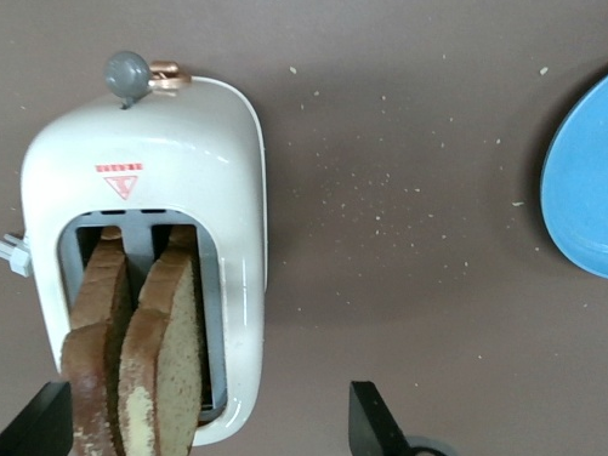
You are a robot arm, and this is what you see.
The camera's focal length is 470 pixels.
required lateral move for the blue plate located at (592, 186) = right
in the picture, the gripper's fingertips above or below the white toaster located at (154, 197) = below
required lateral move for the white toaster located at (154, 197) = left
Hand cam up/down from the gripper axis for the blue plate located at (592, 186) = up
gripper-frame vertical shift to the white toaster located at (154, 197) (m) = 0.06 up
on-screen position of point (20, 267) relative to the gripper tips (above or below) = above
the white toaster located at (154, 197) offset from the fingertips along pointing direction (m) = 0.09
